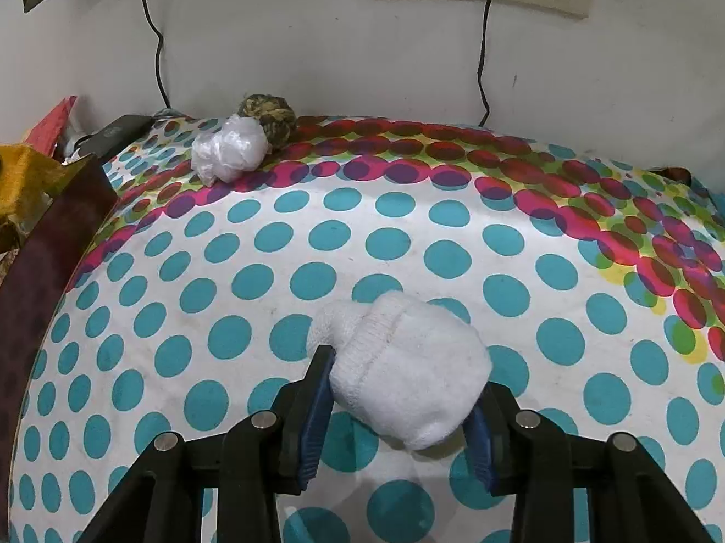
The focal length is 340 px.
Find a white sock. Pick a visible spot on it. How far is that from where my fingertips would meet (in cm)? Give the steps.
Where the fingertips would meet: pixel (396, 362), depth: about 12.9 cm
White sock: pixel (411, 370), depth: about 9.4 cm
Ahead = object depth - fingertip depth = 9.4 - 12.9 = -3.5 cm
Right of the fingertips: about 0.4 cm
Down from the fingertips: about -0.7 cm
Total distance = sqrt(ahead^2 + right^2 + down^2) = sqrt((-3.5)^2 + 0.4^2 + (-0.7)^2) = 3.6 cm
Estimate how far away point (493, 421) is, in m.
0.078
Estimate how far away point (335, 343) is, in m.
0.116
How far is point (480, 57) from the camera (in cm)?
22.5
